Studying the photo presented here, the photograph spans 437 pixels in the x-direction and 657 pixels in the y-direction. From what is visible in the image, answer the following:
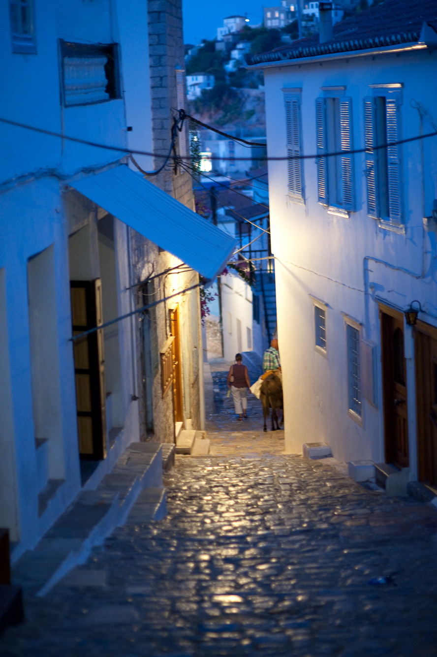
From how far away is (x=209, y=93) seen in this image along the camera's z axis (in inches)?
2562

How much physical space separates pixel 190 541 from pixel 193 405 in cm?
1008

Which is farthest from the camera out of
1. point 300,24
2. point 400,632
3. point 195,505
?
point 300,24

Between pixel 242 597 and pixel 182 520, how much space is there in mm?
2681

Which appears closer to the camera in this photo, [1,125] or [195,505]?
[1,125]

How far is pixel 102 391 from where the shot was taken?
8.54m

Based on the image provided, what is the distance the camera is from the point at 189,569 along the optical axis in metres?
6.09

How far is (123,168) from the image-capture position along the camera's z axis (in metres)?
8.97

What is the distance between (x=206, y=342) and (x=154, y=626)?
37.1 meters

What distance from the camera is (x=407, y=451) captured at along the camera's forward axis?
987cm

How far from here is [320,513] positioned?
27.7ft

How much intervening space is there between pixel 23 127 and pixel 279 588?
3.92 metres

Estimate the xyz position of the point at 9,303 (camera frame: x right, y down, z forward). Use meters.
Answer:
(-1.50, -0.18, 5.73)

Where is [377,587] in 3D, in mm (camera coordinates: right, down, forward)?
(1117, 1822, 5633)

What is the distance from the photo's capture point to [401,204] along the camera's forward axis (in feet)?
30.9

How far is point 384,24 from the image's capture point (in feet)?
33.3

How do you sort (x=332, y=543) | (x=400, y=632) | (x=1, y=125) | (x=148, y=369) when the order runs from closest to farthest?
(x=400, y=632) < (x=1, y=125) < (x=332, y=543) < (x=148, y=369)

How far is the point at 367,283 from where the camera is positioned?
35.3ft

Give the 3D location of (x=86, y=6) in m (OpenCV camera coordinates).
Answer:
(-1.41, -3.46, 8.60)

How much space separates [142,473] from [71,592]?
3.63 meters

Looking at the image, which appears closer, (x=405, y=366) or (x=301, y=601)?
(x=301, y=601)

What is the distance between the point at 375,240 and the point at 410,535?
14.4 feet

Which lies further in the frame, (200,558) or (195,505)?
(195,505)
